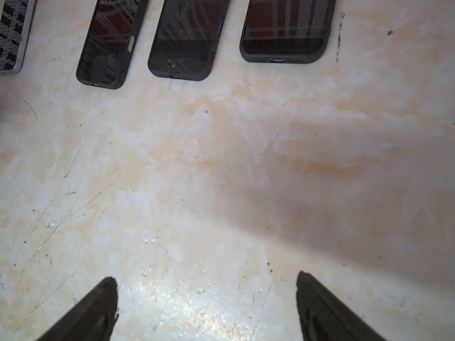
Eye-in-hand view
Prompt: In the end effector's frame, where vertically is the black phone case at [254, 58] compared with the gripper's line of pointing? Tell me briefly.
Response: 95 millimeters up in the wrist view.

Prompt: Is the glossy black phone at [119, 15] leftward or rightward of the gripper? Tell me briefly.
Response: My answer: left.

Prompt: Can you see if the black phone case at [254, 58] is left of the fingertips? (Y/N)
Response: N

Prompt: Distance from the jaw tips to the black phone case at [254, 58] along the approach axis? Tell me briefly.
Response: Around 150 millimeters forward.

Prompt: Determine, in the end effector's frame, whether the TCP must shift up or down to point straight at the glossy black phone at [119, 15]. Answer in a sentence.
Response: Shift up.

